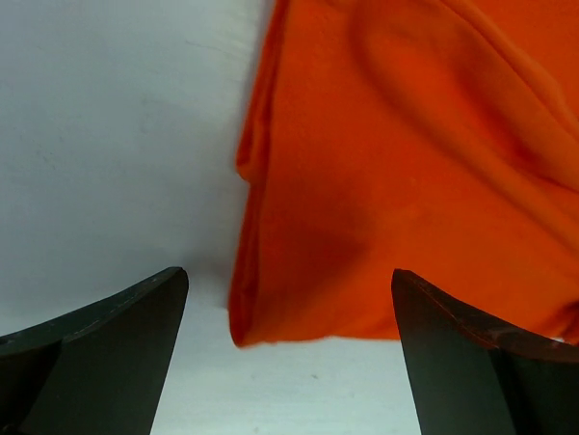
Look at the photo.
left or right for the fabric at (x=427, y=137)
With the gripper as reference, the fabric at (x=427, y=137) sits to the right.
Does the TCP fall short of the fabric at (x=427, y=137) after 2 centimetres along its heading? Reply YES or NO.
YES
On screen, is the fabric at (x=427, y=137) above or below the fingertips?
The fabric at (x=427, y=137) appears above the fingertips in the shot.
